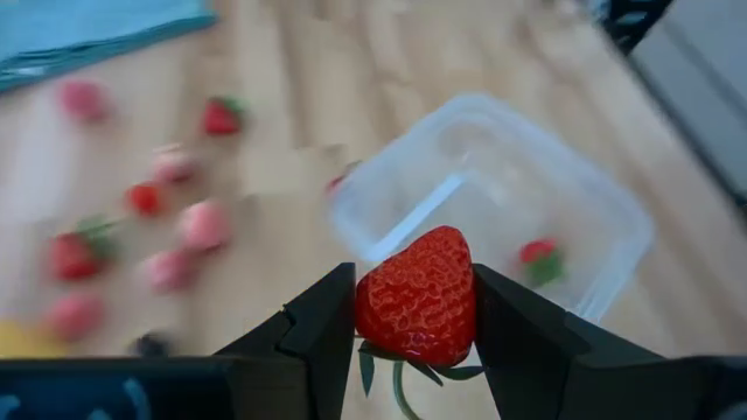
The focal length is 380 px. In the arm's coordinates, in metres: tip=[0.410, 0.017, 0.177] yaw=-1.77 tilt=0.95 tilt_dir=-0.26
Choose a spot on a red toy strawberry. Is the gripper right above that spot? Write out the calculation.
Red toy strawberry: pixel (417, 298)
Spot straight below the gripper: (411, 279)
Error right in the picture ≈ -0.002 m
Error up in the picture ≈ -0.012 m
Picture right, in the arm's axes = (cos(yaw), sin(yaw)) = (cos(-1.77), sin(-1.77)) = (-0.198, -0.980)
Picture up, in the arm's axes = (-sin(yaw), cos(yaw)) = (0.980, -0.198)
Move = error right × picture right + error up × picture up = -0.002 × (-0.198, -0.980) + (-0.012) × (0.980, -0.198) = (-0.011, 0.004) m
New position = tip + move = (0.410, 0.017) + (-0.011, 0.004) = (0.399, 0.021) m
Distance to move = √((-0.011)² + 0.004²) = 0.012 m
Lined up (within 0.02 m)? 0.012 < 0.02, so yes
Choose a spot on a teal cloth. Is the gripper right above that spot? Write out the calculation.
Teal cloth: pixel (93, 29)
Spot straight below the gripper: (411, 279)
Error right in the picture ≈ -0.276 m
Error up in the picture ≈ 0.308 m
Picture right, in the arm's axes = (cos(yaw), sin(yaw)) = (cos(-1.77), sin(-1.77)) = (-0.198, -0.980)
Picture up, in the arm's axes = (-sin(yaw), cos(yaw)) = (0.980, -0.198)
Move = error right × picture right + error up × picture up = -0.276 × (-0.198, -0.980) + 0.308 × (0.980, -0.198) = (0.356, 0.209) m
New position = tip + move = (0.410, 0.017) + (0.356, 0.209) = (0.766, 0.226) m
Distance to move = √(0.356² + 0.209²) = 0.413 m
Lined up (within 0.02 m)? 0.413 ≥ 0.02, so no
